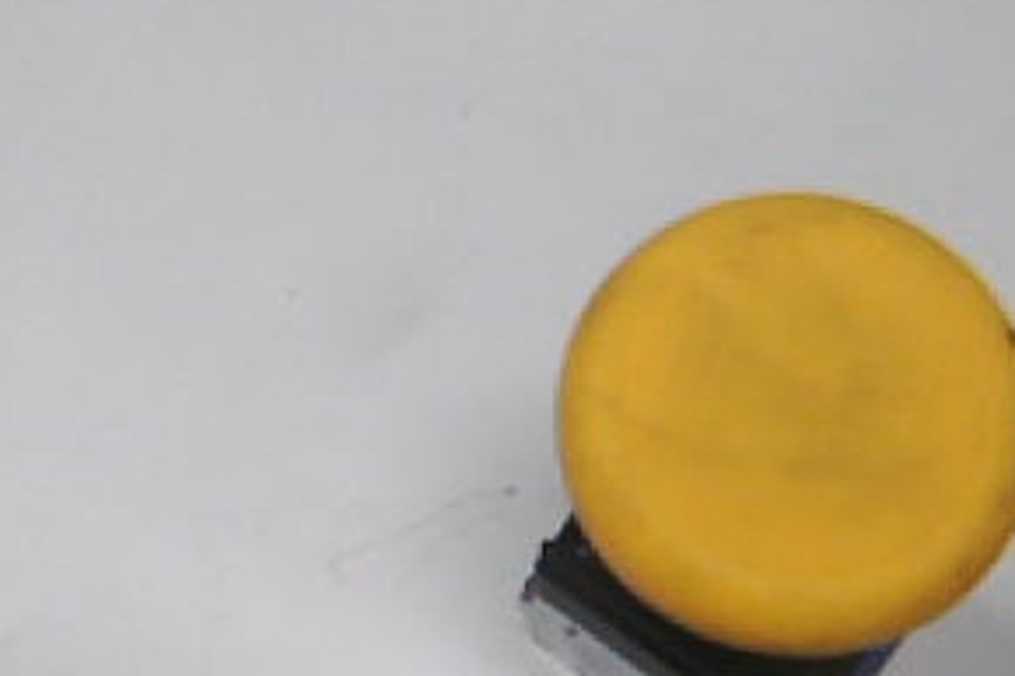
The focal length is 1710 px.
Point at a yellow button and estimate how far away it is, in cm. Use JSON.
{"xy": [799, 394], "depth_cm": 13.4}
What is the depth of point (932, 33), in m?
0.228
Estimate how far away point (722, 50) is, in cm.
22.7
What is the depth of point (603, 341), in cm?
13.6
